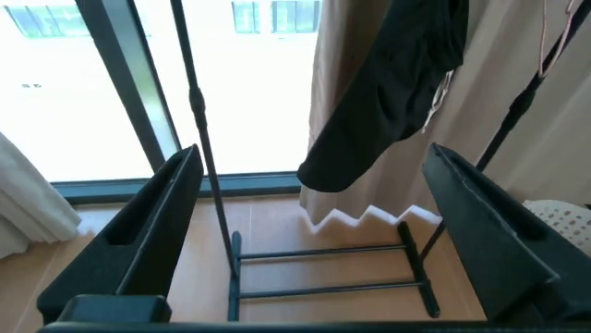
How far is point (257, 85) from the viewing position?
1.149 meters

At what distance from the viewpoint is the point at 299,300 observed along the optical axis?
1136 mm

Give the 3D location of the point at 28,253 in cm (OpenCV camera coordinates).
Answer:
(-109.5, 36.8, 123.8)

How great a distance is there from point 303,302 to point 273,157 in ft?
2.124

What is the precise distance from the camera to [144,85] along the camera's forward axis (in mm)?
1007

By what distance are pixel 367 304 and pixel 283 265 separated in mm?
355

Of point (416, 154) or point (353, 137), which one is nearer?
point (353, 137)

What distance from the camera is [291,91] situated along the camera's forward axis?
3.873 ft

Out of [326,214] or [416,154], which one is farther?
[326,214]

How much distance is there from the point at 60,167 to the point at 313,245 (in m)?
1.227

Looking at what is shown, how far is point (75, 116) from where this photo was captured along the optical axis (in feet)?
3.925

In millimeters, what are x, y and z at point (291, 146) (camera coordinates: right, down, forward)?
(-4, -88, 1402)

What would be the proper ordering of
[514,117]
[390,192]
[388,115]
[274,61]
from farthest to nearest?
[390,192]
[274,61]
[514,117]
[388,115]

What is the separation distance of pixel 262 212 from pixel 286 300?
1.373 feet

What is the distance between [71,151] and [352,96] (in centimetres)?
137.8

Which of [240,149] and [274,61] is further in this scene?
[240,149]

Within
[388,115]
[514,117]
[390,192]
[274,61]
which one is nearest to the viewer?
[388,115]

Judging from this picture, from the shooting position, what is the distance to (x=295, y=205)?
144.2cm

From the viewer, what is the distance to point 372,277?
120.3 cm

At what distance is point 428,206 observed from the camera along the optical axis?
1.388 meters

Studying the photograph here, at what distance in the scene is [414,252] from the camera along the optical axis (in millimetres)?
1245

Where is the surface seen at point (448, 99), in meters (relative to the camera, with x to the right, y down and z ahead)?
(0.478, -0.202, 0.917)

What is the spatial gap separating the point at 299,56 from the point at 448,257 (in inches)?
40.36
